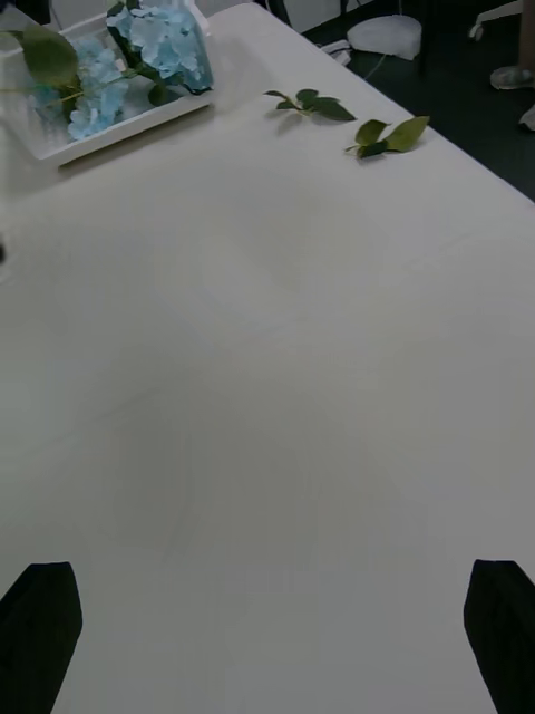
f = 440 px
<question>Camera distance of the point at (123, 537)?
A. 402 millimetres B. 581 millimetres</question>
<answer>A</answer>
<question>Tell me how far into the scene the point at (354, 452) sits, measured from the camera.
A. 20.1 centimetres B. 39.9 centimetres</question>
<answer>B</answer>
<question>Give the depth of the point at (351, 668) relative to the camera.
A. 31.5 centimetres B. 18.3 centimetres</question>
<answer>A</answer>
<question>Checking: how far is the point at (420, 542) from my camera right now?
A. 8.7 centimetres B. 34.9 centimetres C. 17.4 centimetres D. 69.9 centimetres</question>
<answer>B</answer>
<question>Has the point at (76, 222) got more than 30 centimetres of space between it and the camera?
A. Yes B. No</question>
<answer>A</answer>
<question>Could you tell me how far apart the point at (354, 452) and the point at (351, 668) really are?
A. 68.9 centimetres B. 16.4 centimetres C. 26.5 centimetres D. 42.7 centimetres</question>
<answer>B</answer>
